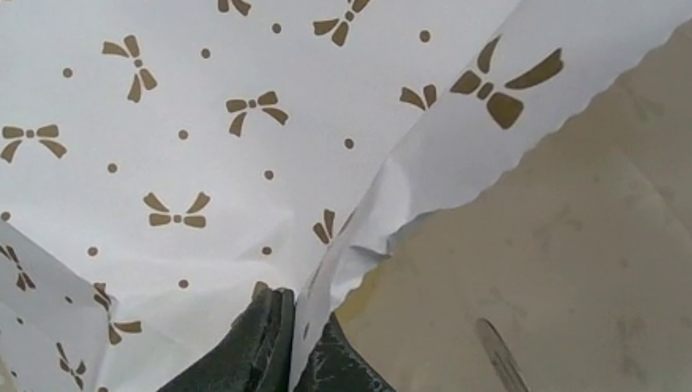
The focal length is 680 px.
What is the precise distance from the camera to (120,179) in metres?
0.128

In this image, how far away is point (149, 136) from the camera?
12.8 centimetres

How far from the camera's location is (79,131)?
0.421ft

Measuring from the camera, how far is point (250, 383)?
0.090 meters

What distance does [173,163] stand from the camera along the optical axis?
0.421ft
